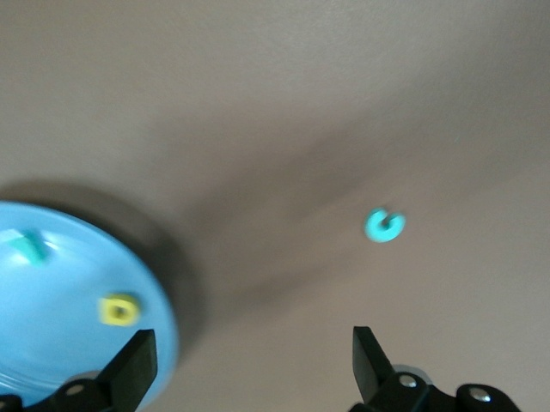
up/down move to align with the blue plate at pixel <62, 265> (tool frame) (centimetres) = up by 1.4
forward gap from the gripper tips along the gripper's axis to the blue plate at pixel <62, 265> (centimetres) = 7.9
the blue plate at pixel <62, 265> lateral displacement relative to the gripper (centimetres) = left by 14.8
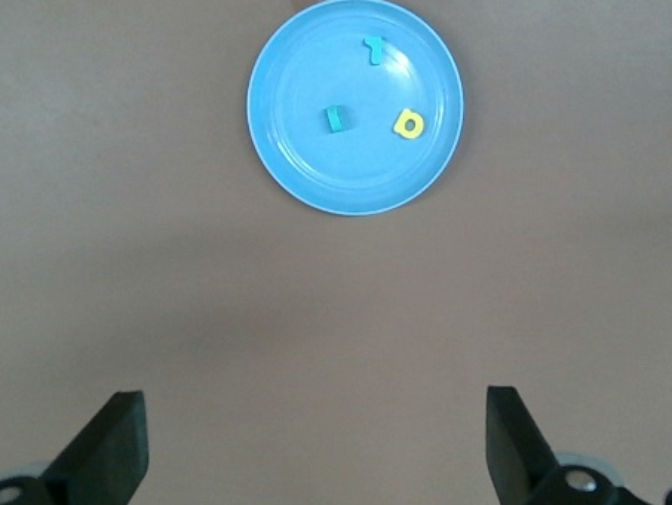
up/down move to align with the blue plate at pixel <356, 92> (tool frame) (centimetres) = up by 11.5
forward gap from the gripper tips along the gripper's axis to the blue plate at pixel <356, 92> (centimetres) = 38.9
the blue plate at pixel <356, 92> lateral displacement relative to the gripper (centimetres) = right by 1.0
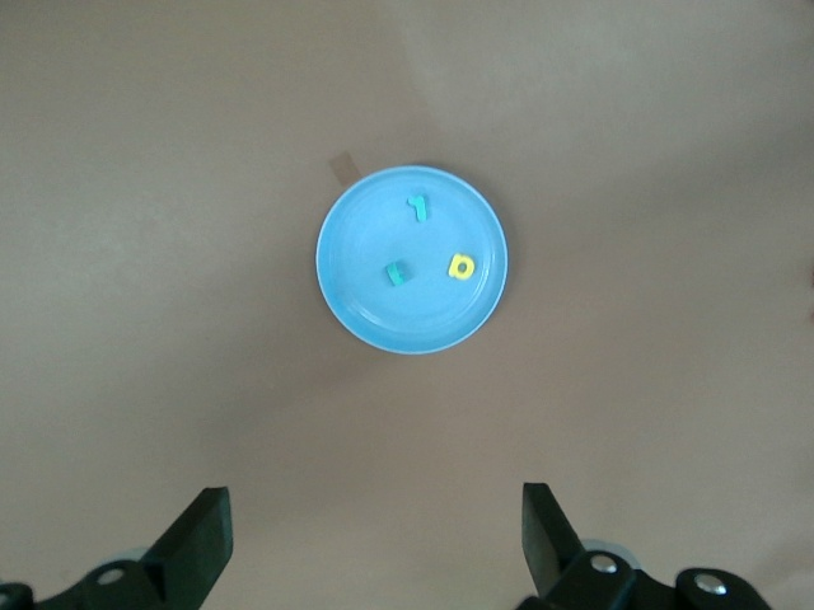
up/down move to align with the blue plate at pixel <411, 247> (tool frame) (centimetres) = up by 9.7
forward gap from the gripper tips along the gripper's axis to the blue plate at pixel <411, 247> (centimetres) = 36.9
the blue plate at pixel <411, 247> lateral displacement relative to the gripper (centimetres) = right by 1.0
